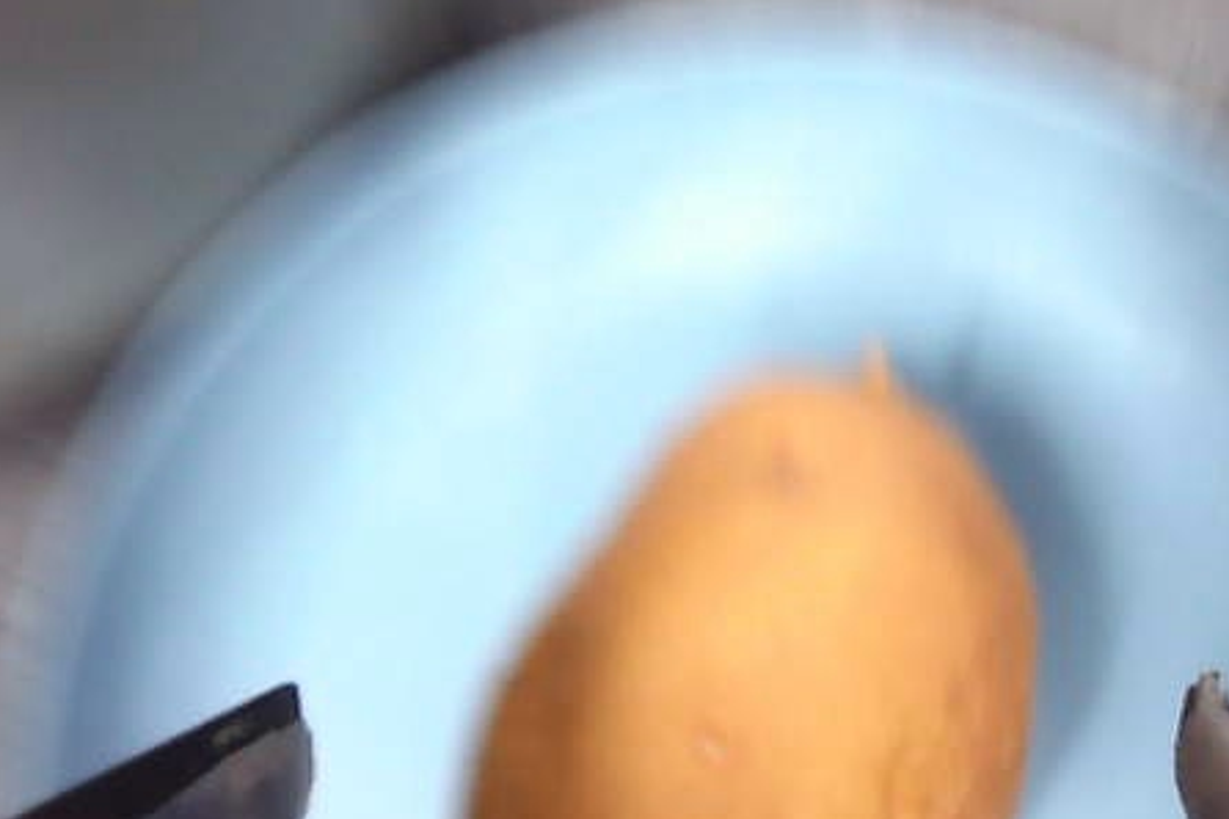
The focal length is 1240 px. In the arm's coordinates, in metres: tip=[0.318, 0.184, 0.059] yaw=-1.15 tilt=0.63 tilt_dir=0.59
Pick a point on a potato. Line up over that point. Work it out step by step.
Potato: at (756, 762)
Going straight down, the gripper lands at: (748, 718)
Offset right in the image ≈ 0.002 m
Offset up in the image ≈ -0.004 m
Image right, in the arm's axes = (cos(yaw), sin(yaw)) = (cos(-1.15), sin(-1.15)) = (0.408, -0.913)
Image up, in the arm's axes = (-sin(yaw), cos(yaw)) = (0.913, 0.408)
Move = offset right × image right + offset up × image up = 0.002 × (0.408, -0.913) + (-0.004) × (0.913, 0.408) = (-0.003, -0.003) m
Target = tip + move = (0.318, 0.184) + (-0.003, -0.003) = (0.315, 0.181) m
Distance to move = √((-0.003)² + (-0.003)²) = 0.004 m
Lined up before the move (within 0.02 m)? 0.004 < 0.02, so yes
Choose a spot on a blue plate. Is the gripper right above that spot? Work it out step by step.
Blue plate: at (1224, 318)
Going straight down, the gripper lands at: (748, 718)
Offset right in the image ≈ 0.063 m
Offset up in the image ≈ 0.057 m
Image right, in the arm's axes = (cos(yaw), sin(yaw)) = (cos(-1.15), sin(-1.15)) = (0.408, -0.913)
Image up, in the arm's axes = (-sin(yaw), cos(yaw)) = (0.913, 0.408)
Move = offset right × image right + offset up × image up = 0.063 × (0.408, -0.913) + 0.057 × (0.913, 0.408) = (0.078, -0.034) m
Target = tip + move = (0.318, 0.184) + (0.078, -0.034) = (0.396, 0.150) m
Distance to move = √(0.078² + (-0.034)²) = 0.085 m
Lined up (within 0.02 m)? 0.085 ≥ 0.02, so no
